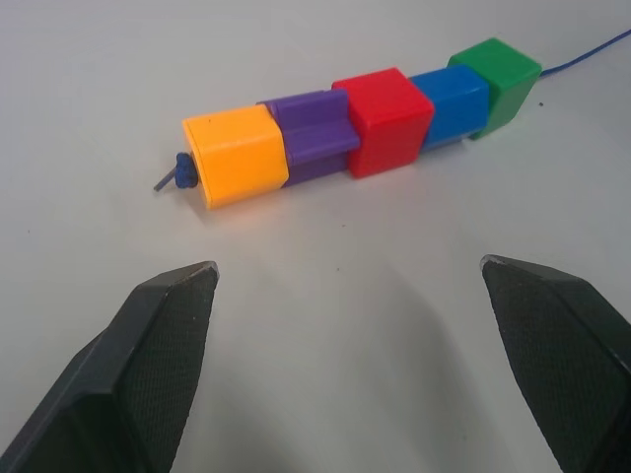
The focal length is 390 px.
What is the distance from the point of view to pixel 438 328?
12.2cm

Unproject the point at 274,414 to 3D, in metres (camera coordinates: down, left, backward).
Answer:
(0.048, 0.011, -0.105)

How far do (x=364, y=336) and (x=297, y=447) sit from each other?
37mm

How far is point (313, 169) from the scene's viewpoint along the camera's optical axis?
0.15 m

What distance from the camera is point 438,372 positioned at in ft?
0.38

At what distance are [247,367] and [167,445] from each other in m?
0.04

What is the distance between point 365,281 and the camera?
13.2 centimetres

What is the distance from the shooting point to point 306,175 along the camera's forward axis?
0.15 metres

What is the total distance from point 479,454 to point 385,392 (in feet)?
0.09

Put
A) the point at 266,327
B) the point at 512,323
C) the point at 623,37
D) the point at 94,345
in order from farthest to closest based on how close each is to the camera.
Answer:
1. the point at 623,37
2. the point at 266,327
3. the point at 512,323
4. the point at 94,345

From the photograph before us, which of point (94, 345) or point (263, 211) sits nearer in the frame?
point (94, 345)

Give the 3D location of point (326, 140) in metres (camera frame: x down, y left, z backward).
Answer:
(-0.034, -0.004, -0.139)

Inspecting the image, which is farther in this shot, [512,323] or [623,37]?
[623,37]

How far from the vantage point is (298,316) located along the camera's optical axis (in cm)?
12.2

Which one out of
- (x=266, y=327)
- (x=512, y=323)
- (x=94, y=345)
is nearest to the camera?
(x=94, y=345)

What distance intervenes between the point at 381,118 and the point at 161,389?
0.11m

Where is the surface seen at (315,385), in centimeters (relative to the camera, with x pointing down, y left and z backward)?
(4.3, 0.0, -11.1)

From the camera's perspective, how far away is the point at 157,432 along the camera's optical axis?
6.6 cm

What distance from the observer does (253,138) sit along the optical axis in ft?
0.41

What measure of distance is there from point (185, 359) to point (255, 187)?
0.236 feet

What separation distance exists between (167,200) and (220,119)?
0.124 ft

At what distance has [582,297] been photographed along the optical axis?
0.227 ft

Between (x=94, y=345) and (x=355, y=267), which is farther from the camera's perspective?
(x=355, y=267)
